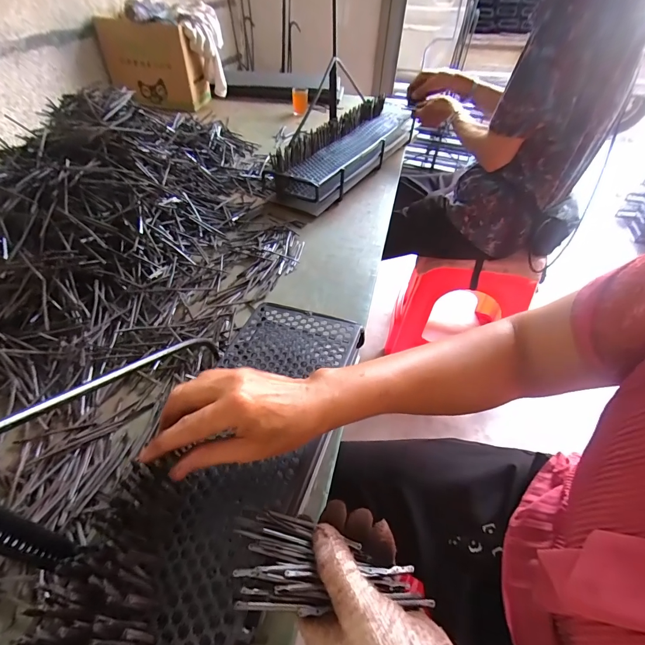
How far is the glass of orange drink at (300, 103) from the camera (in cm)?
124.2
